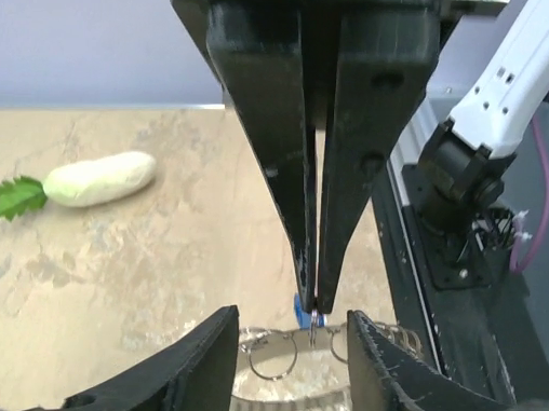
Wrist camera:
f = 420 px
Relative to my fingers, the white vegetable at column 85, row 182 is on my left.
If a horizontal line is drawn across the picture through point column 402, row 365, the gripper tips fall above it.
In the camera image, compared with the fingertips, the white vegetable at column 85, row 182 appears higher.
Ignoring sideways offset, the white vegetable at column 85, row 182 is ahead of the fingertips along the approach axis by 12 inches.
